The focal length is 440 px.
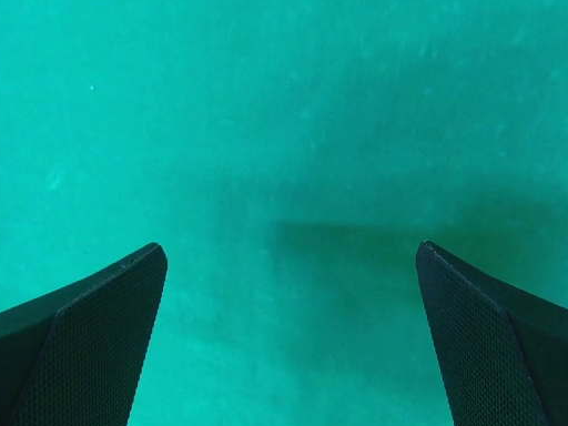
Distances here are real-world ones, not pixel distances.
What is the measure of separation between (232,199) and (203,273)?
0.042 metres

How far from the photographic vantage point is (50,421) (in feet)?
0.285

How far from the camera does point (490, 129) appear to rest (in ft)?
0.449

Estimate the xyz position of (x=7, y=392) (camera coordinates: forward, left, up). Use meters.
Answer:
(0.075, 0.046, -0.030)

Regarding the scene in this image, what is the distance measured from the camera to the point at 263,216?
18.5 centimetres

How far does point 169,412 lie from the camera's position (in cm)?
24.3

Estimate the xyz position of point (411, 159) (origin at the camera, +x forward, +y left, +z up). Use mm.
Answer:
(151, -45, 19)

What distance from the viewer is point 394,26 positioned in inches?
5.62

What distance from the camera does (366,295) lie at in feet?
0.566

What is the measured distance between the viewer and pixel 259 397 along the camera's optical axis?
0.211m

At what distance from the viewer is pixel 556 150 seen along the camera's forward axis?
0.130m

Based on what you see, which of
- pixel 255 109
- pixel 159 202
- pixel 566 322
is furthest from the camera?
pixel 159 202

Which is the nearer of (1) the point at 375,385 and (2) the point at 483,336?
(2) the point at 483,336

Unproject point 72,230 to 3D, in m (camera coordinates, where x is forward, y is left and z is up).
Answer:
(0.242, 0.115, -0.009)

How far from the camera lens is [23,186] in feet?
0.830

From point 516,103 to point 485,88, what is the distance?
0.42 inches

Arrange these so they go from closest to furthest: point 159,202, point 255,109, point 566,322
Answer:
1. point 566,322
2. point 255,109
3. point 159,202

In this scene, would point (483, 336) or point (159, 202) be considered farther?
point (159, 202)

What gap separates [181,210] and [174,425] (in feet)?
0.407

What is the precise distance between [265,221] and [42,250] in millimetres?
152

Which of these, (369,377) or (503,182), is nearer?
(503,182)

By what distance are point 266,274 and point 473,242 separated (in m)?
0.086

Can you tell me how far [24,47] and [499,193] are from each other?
0.772ft
